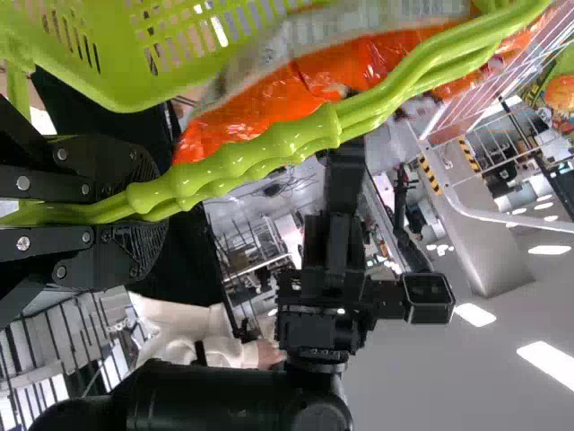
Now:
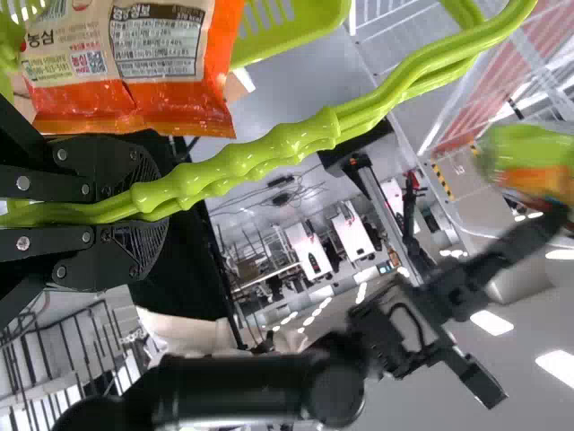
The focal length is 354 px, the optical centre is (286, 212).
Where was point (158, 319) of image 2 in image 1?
[150, 304]
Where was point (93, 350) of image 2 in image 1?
[80, 339]
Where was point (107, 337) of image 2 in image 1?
[94, 326]
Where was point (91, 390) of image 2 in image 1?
[77, 379]
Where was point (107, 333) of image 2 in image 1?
[94, 322]
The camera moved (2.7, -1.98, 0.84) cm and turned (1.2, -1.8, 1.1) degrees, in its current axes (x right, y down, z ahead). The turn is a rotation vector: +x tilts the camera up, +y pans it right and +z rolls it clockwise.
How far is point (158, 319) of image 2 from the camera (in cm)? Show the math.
Same point in image 1: (150, 304)
Lens distortion: small
With the camera's turn undone = (150, 304) rotated by (-1.2, 1.8, -1.1) degrees = (164, 313)
Shift in x = 164 - 158 = 6 px, too small to triangulate
Depth ~ 134.1 cm
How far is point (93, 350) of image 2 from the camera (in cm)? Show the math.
Same point in image 1: (80, 339)
Lens distortion: small
With the camera's turn undone = (80, 339) rotated by (-1.2, 1.8, -1.1) degrees = (96, 349)
Shift in x = 96 - 93 = 3 px, too small to triangulate
Depth ~ 597.3 cm
